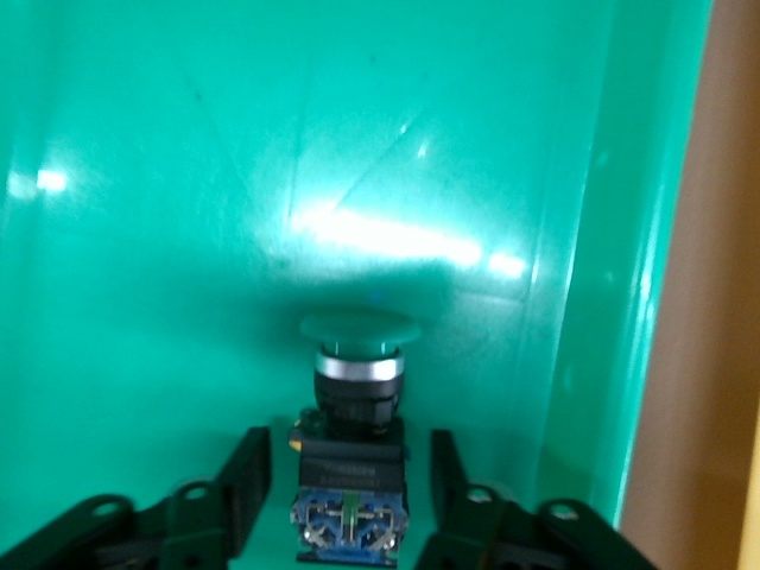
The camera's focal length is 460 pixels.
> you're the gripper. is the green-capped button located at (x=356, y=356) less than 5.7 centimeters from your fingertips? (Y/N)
Y
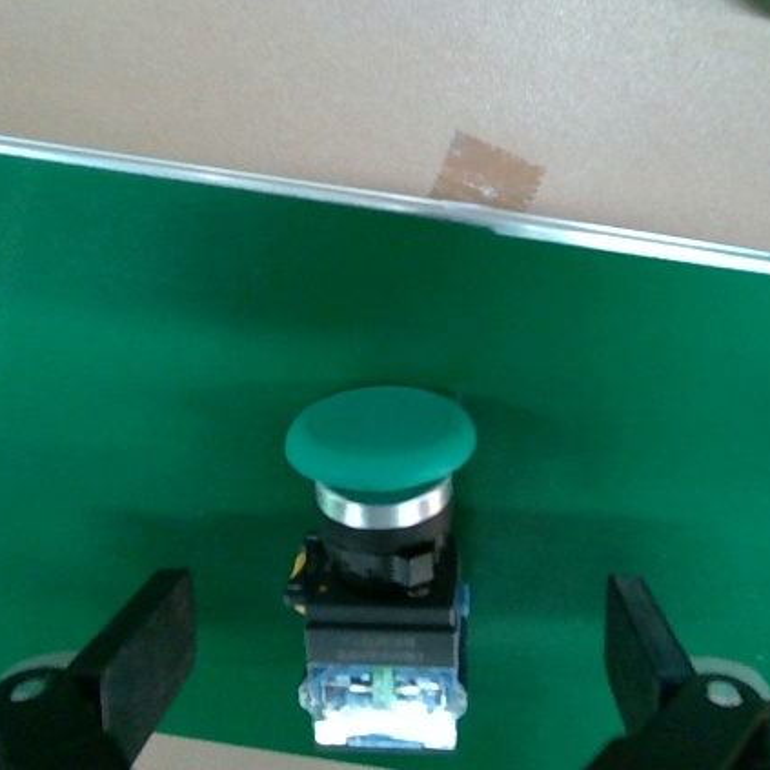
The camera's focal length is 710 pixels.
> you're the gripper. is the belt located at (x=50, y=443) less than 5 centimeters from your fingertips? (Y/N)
N
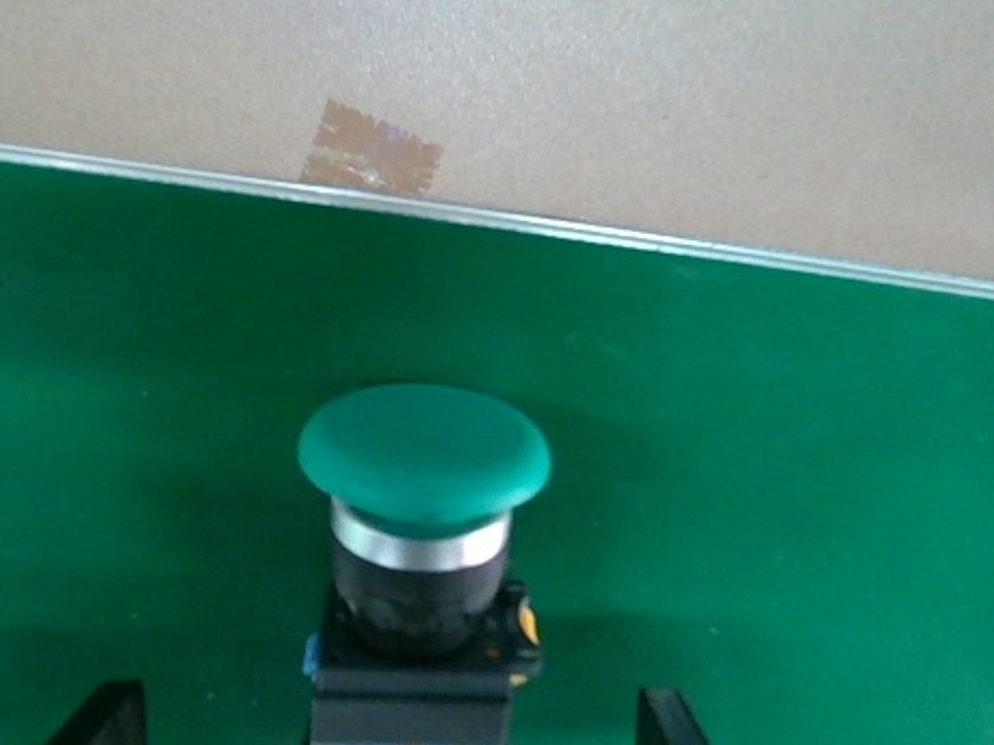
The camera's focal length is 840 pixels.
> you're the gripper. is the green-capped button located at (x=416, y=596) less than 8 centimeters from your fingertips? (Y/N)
Y
